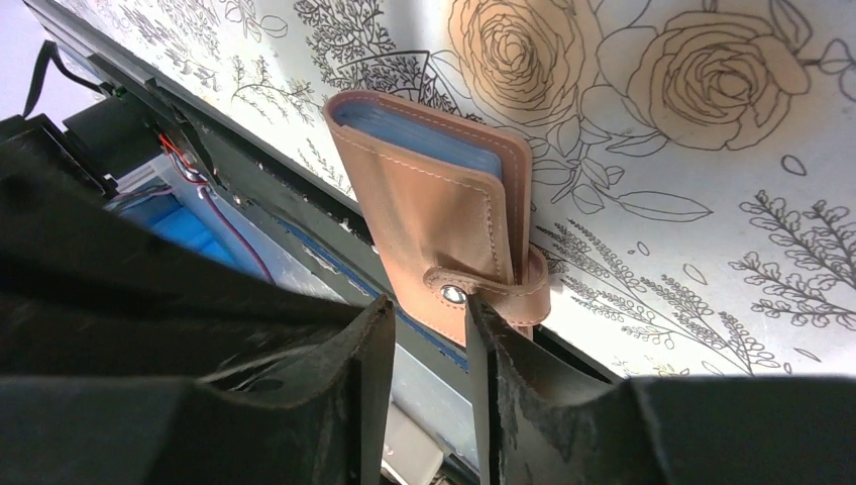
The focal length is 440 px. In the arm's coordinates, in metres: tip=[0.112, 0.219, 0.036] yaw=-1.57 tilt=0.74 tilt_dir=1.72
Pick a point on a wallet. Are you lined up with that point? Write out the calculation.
Wallet: at (438, 169)
Spot straight below the gripper: (448, 282)
Offset right in the image ≈ -0.008 m
Offset up in the image ≈ 0.046 m
Image right, in the arm's axes = (cos(yaw), sin(yaw)) = (cos(-1.57), sin(-1.57)) = (0.001, -1.000)
Image up, in the arm's axes = (-sin(yaw), cos(yaw)) = (1.000, 0.001)
Move = offset right · image right + offset up · image up = -0.008 · (0.001, -1.000) + 0.046 · (1.000, 0.001) = (0.046, 0.008) m
Goal = tip + move = (0.112, 0.219) + (0.046, 0.008) = (0.158, 0.227) m
Length of the move = √(0.046² + 0.008²) = 0.047 m
Lined up (within 0.02 m)? 0.047 ≥ 0.02, so no
